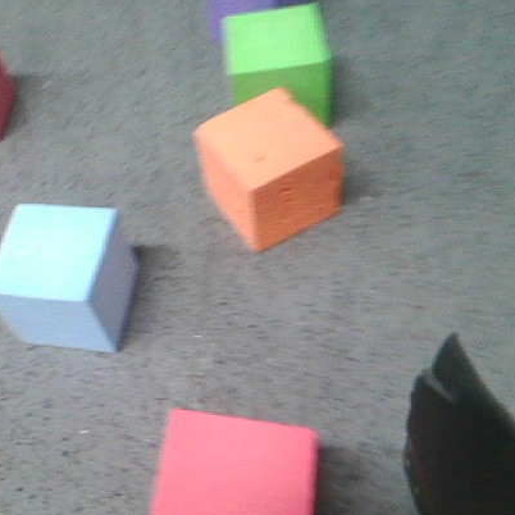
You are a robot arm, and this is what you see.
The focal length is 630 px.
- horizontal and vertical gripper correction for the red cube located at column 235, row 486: right: 0.018 m, down: 0.103 m
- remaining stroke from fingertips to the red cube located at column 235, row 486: 0.108 m
